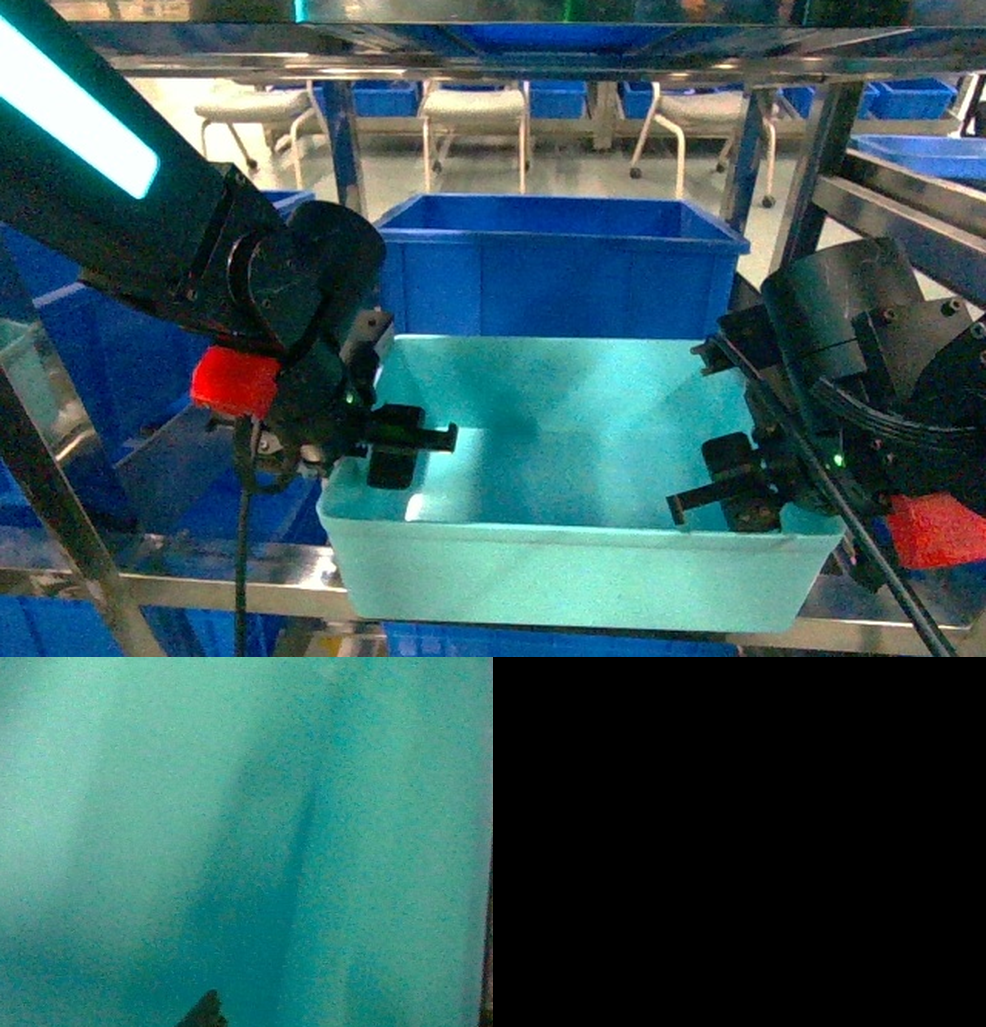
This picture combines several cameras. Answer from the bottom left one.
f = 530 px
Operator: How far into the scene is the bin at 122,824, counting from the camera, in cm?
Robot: 16.3 cm, roughly.
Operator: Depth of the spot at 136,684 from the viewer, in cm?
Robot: About 18.8 cm from the camera.
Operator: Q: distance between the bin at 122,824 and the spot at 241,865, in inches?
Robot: Close to 1.5 in.
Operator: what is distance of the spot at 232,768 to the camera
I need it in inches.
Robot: It's about 7.0 in away.
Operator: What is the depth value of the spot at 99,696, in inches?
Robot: It's about 7.2 in away.
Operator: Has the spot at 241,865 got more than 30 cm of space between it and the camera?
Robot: no
